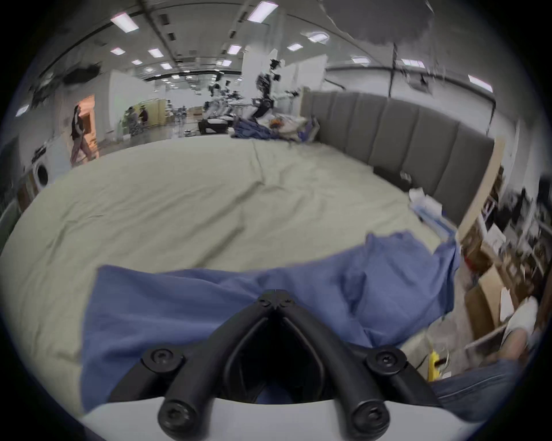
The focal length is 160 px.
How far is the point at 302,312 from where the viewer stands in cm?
7.9

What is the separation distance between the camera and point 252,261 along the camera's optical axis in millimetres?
173

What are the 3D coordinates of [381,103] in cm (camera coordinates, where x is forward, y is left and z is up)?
(47.0, -44.0, 49.3)

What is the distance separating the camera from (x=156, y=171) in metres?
0.33

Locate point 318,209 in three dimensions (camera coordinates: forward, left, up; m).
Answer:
(0.280, -0.073, 0.021)

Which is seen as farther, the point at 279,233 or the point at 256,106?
the point at 256,106

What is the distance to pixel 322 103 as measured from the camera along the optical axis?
2.477 feet

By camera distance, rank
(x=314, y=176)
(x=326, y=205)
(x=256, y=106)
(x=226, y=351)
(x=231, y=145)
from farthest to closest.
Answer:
1. (x=256, y=106)
2. (x=231, y=145)
3. (x=314, y=176)
4. (x=326, y=205)
5. (x=226, y=351)

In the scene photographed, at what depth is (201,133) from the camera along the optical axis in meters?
3.25

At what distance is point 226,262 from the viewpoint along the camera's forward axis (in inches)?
6.58

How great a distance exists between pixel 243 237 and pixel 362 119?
748mm

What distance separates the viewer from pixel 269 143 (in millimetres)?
667

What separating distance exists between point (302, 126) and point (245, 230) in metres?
0.85

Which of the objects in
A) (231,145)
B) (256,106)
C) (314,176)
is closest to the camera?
(314,176)

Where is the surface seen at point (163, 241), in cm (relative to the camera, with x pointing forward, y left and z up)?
(17.1, 14.0, -2.5)

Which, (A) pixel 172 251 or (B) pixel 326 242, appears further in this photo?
(B) pixel 326 242

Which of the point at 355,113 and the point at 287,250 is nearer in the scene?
the point at 287,250

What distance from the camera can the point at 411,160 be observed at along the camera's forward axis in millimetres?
442

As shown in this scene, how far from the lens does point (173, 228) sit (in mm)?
190

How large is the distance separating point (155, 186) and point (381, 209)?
1.615ft

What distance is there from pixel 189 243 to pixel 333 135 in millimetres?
855

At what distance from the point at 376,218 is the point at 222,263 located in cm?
29.1

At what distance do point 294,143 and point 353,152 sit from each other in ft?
0.97
